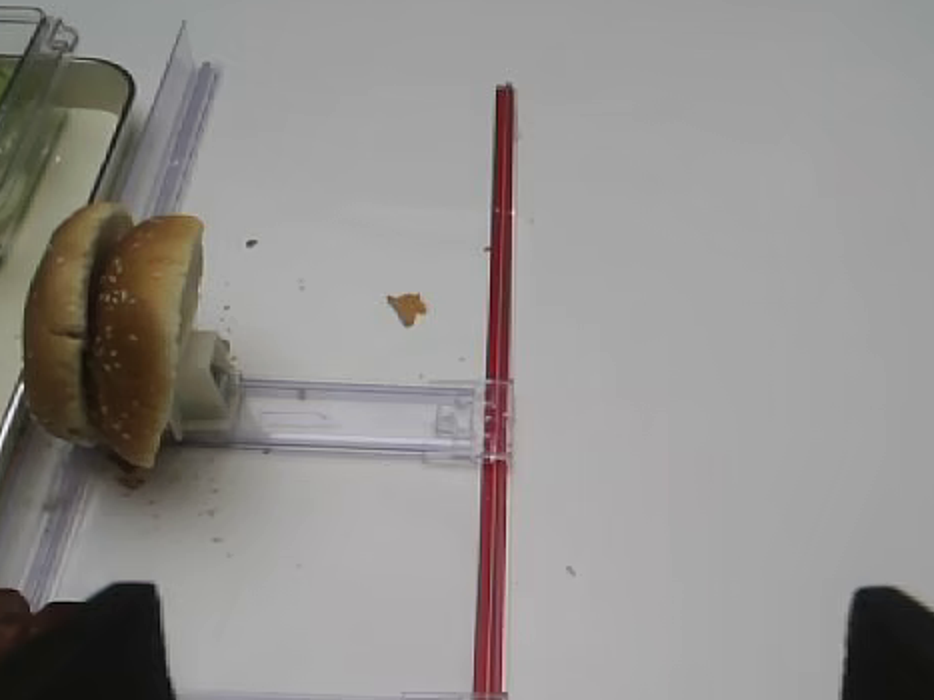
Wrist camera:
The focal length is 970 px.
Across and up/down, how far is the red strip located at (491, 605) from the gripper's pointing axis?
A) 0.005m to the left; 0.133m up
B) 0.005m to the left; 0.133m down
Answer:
B)
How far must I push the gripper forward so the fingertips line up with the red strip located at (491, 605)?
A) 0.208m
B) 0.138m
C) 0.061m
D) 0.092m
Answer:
A)
